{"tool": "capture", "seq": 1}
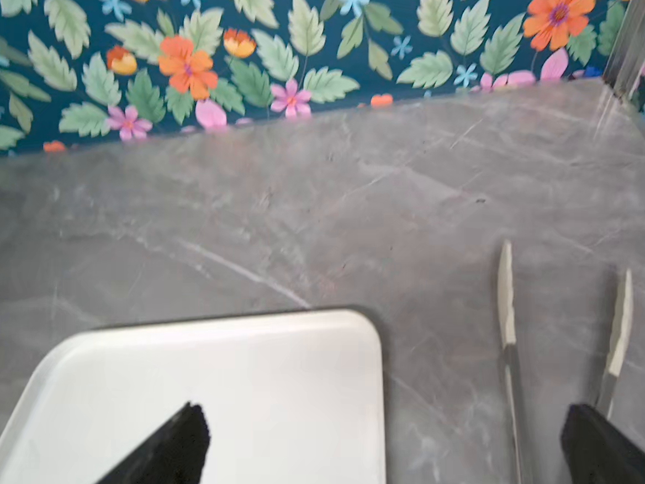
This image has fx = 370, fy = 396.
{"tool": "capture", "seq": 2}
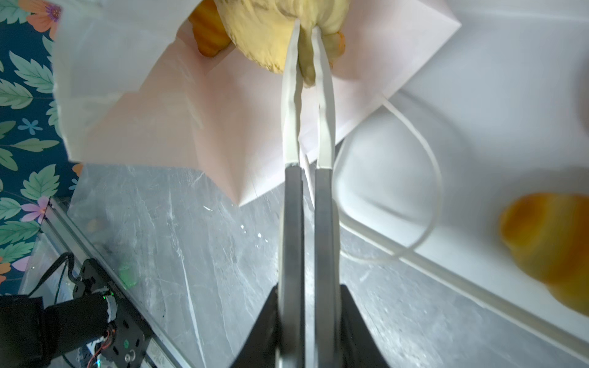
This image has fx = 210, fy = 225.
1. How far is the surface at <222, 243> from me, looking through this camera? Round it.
approx. 27cm
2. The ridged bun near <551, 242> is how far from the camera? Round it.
approx. 13cm
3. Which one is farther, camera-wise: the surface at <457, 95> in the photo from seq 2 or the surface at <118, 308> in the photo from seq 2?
the surface at <118, 308> in the photo from seq 2
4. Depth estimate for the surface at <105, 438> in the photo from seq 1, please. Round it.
approx. 34cm
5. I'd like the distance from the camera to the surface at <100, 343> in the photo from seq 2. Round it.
approx. 31cm
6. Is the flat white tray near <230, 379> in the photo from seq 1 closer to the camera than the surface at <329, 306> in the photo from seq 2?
no
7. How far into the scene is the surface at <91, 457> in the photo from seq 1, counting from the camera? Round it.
approx. 34cm
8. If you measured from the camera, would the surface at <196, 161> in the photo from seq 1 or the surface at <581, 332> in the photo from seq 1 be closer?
the surface at <581, 332> in the photo from seq 1
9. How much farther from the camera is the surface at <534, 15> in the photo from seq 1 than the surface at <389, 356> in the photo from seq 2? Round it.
24cm
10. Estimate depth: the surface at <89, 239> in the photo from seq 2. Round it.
approx. 39cm
